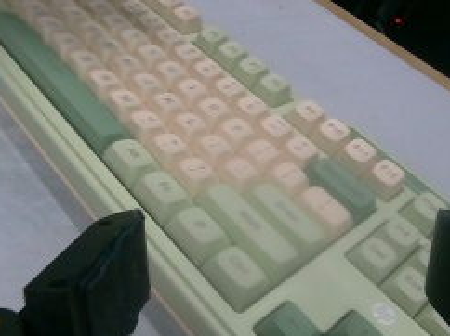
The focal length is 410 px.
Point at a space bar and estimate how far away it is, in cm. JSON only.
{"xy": [90, 117], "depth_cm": 18.4}
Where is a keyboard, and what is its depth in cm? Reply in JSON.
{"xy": [179, 134], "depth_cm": 19.8}
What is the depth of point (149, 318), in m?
0.159
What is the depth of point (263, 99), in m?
0.236
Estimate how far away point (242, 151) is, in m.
0.201
